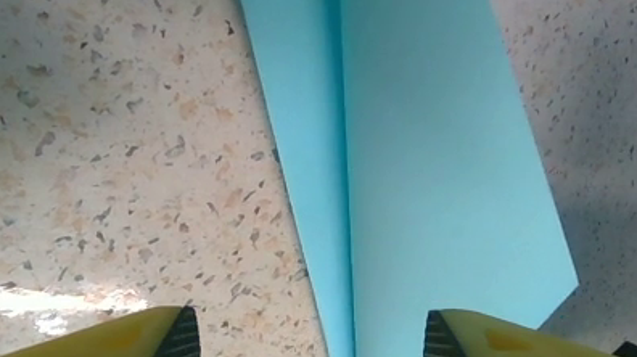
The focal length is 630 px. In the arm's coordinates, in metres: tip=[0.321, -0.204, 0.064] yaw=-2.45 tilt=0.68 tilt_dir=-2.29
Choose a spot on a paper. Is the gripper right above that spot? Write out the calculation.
Paper: at (415, 177)
Going straight down, the gripper lands at: (152, 197)
Gap right in the picture: about 0.055 m
Gap up in the picture: about -0.004 m
Picture right, in the arm's axes = (cos(yaw), sin(yaw)) = (cos(-2.45), sin(-2.45)) = (-0.770, -0.638)
Picture up, in the arm's axes = (-sin(yaw), cos(yaw)) = (0.638, -0.770)
Move = gap right * picture right + gap up * picture up = 0.055 * (-0.770, -0.638) + (-0.004) * (0.638, -0.770) = (-0.045, -0.032) m
New position = tip + move = (0.321, -0.204) + (-0.045, -0.032) = (0.276, -0.236) m
Distance to move = sqrt((-0.045)^2 + (-0.032)^2) = 0.055 m
Lined up (within 0.02 m)? 0.055 >= 0.02, so no
